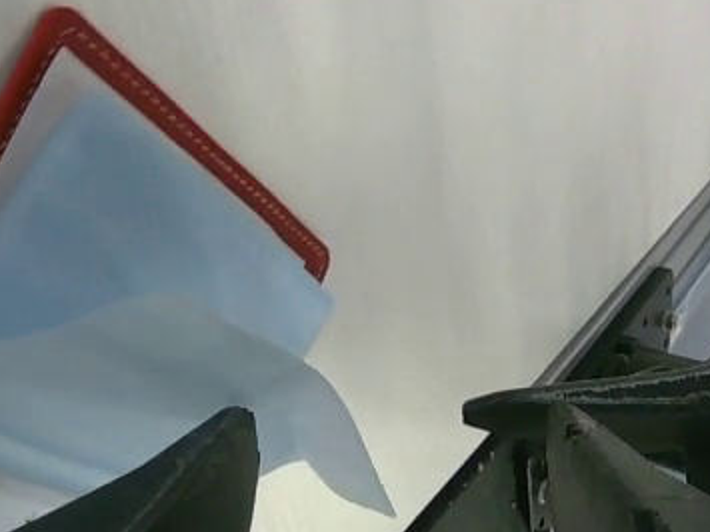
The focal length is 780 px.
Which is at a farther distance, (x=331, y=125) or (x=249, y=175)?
(x=331, y=125)

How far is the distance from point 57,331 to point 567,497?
0.102m

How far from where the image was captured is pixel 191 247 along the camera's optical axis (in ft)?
0.593

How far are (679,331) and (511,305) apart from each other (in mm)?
273

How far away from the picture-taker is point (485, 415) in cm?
15.1

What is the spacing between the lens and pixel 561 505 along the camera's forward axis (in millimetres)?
129

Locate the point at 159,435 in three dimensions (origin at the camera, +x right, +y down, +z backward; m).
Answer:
(-0.045, 0.039, -0.182)

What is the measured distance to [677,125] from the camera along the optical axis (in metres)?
0.467

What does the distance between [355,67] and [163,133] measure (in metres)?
0.072

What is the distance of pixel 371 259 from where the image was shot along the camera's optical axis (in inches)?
9.88

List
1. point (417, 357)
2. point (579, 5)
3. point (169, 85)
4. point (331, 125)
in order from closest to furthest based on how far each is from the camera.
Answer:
point (169, 85) → point (331, 125) → point (417, 357) → point (579, 5)

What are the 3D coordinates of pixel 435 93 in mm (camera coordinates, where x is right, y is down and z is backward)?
(27, -56, -261)

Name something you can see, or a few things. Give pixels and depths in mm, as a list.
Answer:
- card holder (85, 285): 160 mm

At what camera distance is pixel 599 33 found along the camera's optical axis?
1.158 feet

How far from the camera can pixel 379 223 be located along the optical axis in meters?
0.250

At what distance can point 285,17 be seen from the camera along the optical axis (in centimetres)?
20.2

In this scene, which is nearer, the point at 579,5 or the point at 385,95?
the point at 385,95

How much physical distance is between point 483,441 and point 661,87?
228 mm
